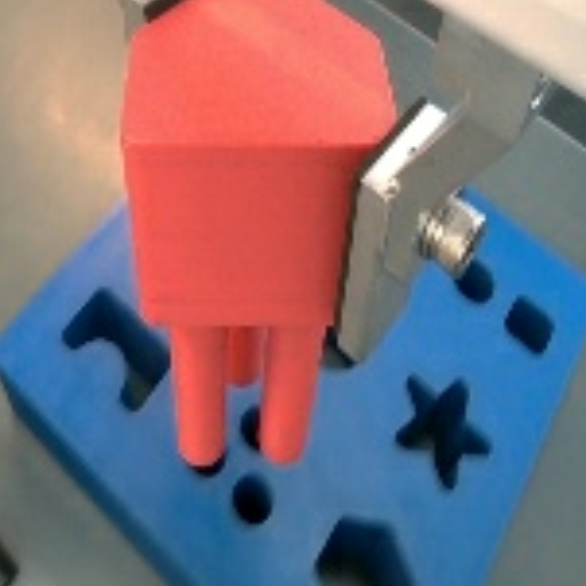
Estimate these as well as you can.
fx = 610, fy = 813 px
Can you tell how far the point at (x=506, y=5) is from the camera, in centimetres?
7.9 centimetres
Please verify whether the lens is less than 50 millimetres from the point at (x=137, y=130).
no
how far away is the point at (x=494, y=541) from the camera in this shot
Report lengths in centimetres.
27.2 centimetres
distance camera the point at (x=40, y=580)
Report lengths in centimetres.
27.9 centimetres
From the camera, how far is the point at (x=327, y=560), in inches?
11.9 inches
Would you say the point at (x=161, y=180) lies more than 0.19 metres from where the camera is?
no
